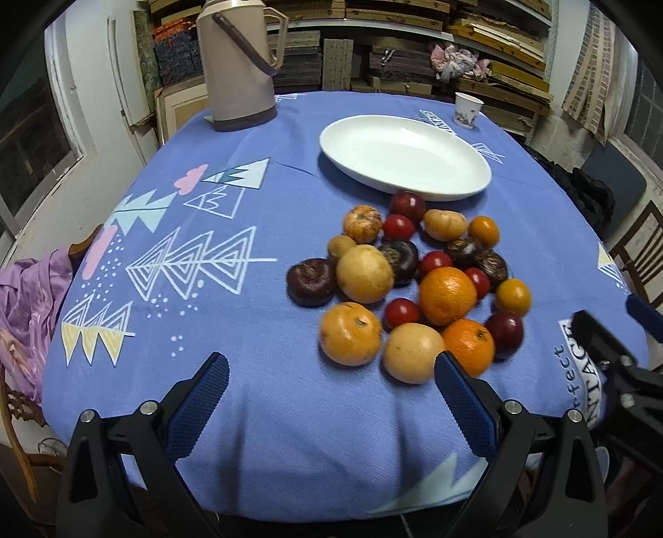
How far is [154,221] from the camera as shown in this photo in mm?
285

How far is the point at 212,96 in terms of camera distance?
401mm

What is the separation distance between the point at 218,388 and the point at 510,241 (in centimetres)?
33.1

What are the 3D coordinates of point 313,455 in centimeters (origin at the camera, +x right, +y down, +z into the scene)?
(-1.3, 11.7, 14.2)

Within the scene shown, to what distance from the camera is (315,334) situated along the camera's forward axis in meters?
0.197

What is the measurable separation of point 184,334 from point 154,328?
0.038 metres

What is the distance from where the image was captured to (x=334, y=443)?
0.147 meters

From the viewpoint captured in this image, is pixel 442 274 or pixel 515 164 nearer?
pixel 442 274

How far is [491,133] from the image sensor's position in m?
0.488

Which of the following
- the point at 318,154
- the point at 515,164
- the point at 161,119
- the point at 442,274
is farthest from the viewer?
the point at 161,119

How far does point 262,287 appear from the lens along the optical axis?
0.225m

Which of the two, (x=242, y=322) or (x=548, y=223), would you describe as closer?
(x=242, y=322)

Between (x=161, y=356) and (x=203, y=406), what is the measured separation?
0.460 ft

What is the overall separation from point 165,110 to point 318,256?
1.622 metres

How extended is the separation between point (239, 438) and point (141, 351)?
0.125m

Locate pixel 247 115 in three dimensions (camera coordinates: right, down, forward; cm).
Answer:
(-18.6, -36.2, 44.5)

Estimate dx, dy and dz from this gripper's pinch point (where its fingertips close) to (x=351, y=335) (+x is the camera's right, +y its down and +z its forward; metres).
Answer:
(0.012, 0.000, 0.032)

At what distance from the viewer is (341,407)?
16.3 cm

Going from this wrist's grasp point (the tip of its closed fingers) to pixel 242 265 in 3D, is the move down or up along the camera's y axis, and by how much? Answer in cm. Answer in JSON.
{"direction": "up", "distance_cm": 5.0}

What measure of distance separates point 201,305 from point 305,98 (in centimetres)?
63.8

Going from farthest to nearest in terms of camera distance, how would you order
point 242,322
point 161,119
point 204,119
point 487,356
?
point 161,119
point 204,119
point 242,322
point 487,356

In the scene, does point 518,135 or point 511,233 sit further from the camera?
point 518,135

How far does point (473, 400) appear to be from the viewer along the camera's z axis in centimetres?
7.3

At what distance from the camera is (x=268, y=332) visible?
19.8 cm

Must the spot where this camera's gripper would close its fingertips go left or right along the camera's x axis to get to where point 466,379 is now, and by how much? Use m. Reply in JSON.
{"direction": "right", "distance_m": 0.051}

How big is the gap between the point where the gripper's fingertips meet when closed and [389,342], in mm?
54

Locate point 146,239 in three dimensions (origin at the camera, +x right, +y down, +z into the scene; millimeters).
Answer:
(-241, -55, 264)
